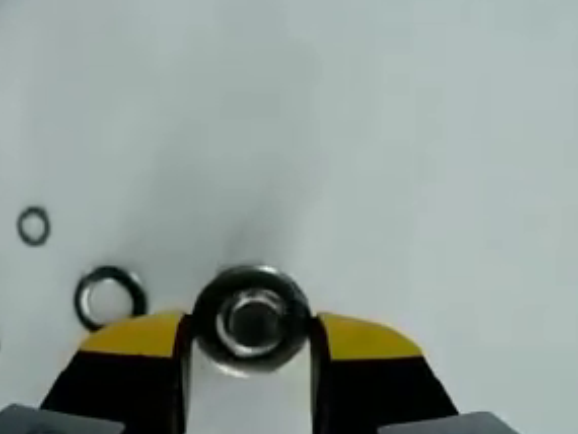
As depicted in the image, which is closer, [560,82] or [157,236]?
[157,236]

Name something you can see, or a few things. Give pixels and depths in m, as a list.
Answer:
- large washer (252,313): 0.135 m

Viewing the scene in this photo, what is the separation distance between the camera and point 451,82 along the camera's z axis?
214 millimetres

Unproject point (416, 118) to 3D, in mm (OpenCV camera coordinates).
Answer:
(66, -48, 210)

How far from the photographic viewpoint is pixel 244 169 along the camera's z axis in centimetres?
19.6

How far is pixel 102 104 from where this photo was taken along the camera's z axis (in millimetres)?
187

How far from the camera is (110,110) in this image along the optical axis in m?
0.188

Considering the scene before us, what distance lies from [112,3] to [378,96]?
14.7cm

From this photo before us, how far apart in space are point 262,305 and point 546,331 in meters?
0.185

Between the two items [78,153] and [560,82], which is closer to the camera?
[78,153]

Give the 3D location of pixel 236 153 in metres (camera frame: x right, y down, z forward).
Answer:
(-0.024, -0.029, 0.196)

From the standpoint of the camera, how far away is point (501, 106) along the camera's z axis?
0.218 m

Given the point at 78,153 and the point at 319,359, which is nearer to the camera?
the point at 319,359

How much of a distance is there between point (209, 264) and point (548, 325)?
19.6 centimetres

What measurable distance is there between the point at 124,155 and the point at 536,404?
0.897ft

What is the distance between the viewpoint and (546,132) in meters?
0.222

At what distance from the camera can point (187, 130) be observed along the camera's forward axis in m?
0.193

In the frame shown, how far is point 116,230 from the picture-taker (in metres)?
0.186
